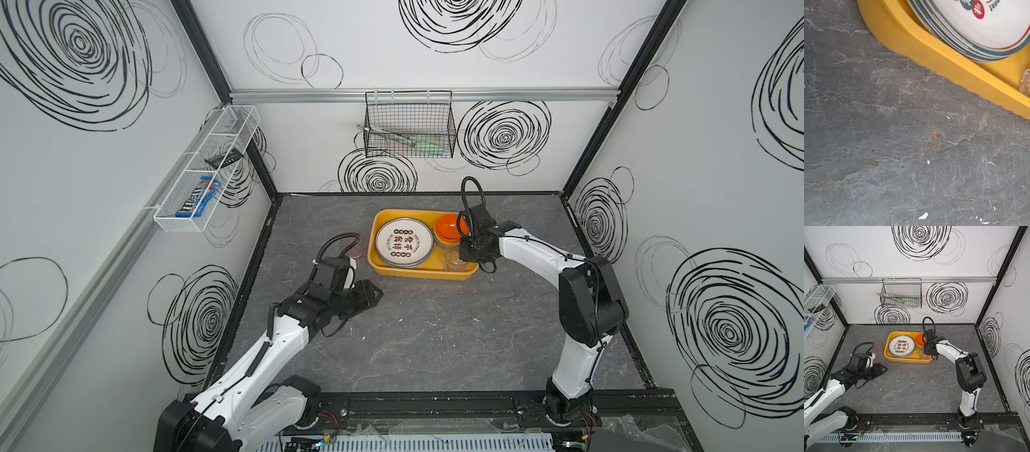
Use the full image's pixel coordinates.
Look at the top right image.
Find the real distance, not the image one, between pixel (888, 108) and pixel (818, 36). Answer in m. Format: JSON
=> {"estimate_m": 0.073}
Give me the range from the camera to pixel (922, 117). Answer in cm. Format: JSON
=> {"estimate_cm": 23.6}
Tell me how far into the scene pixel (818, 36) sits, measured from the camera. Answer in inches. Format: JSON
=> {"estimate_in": 7.8}
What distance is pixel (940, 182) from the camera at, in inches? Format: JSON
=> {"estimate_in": 9.4}
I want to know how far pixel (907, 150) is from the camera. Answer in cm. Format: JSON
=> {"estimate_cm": 22.4}
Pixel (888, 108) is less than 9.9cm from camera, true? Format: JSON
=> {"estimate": false}
